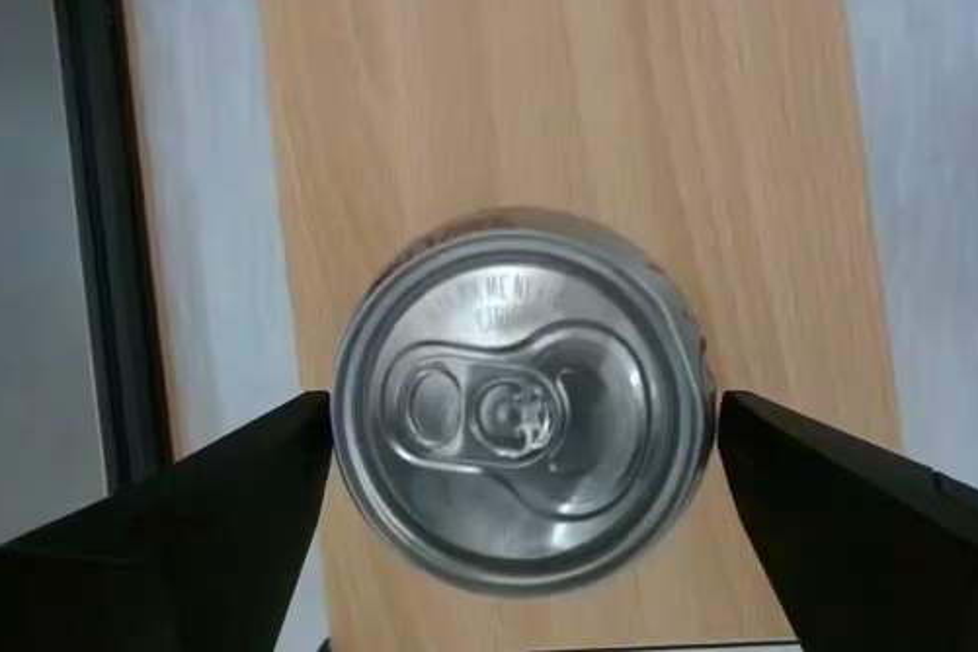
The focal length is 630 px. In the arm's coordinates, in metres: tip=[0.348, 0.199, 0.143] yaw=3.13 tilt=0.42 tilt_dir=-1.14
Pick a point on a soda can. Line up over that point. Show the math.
Soda can: at (520, 403)
Spot straight below the gripper: (520, 417)
Error right in the image ~ 0.002 m
Error up in the image ~ 0.005 m
Image right, in the arm's axes = (cos(yaw), sin(yaw)) = (cos(3.13), sin(3.13)) = (-1.000, 0.012)
Image up, in the arm's axes = (-sin(yaw), cos(yaw)) = (-0.012, -1.000)
Move = error right * image right + error up * image up = 0.002 * (-1.000, 0.012) + 0.005 * (-0.012, -1.000) = (-0.002, -0.005) m
Goal = tip + move = (0.348, 0.199) + (-0.002, -0.005) = (0.346, 0.194) m
Length of the move = sqrt((-0.002)**2 + (-0.005)**2) = 0.005 m
Lined up before the move (within 0.02 m)? 0.005 < 0.02, so yes
